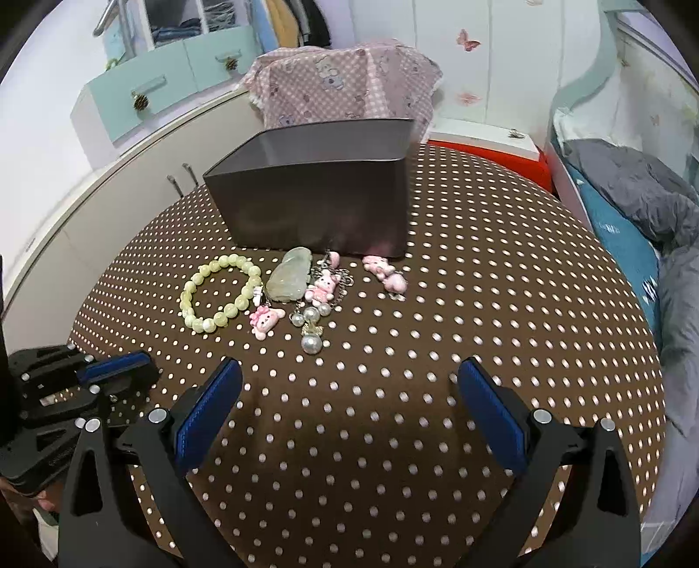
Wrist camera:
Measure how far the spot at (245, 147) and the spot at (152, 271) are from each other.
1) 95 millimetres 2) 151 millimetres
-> 2
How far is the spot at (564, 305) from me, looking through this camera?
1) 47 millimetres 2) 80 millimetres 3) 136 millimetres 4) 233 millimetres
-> 3
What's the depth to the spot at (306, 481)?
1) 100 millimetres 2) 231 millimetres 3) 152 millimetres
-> 1
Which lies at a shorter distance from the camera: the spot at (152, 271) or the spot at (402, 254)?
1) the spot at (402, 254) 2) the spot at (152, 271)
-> 1
